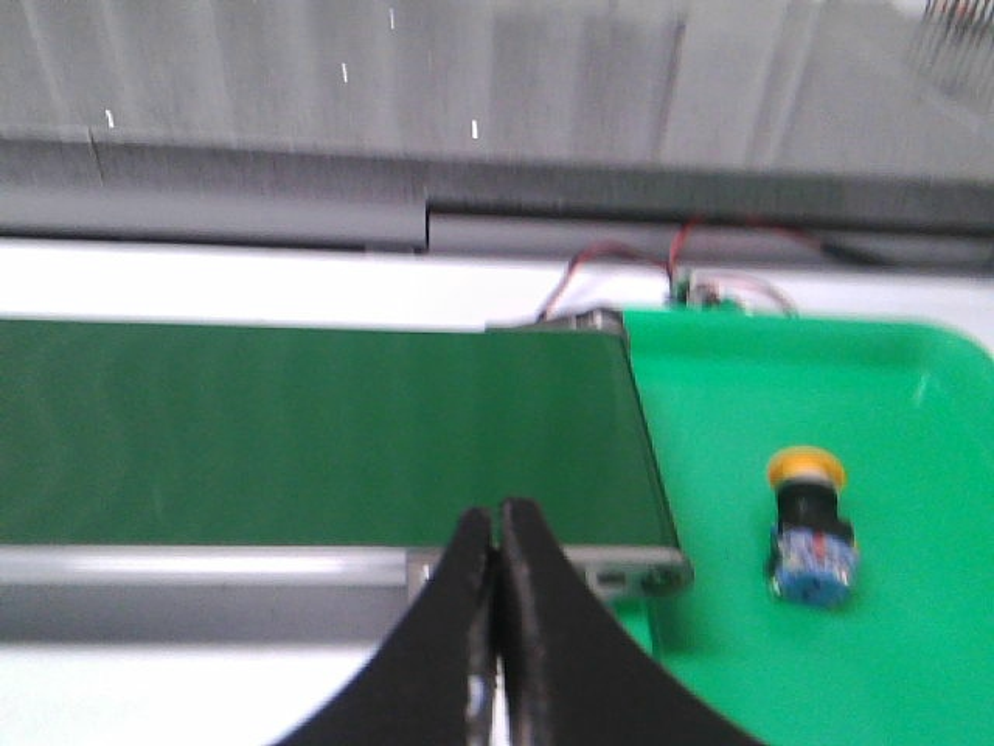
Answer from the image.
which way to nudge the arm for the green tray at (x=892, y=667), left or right Right.
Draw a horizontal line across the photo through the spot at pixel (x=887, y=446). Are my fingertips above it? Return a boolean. False.
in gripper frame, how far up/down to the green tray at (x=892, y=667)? 17.9 centimetres down.
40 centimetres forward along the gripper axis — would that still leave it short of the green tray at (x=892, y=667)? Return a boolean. False
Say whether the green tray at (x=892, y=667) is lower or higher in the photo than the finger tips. Lower.
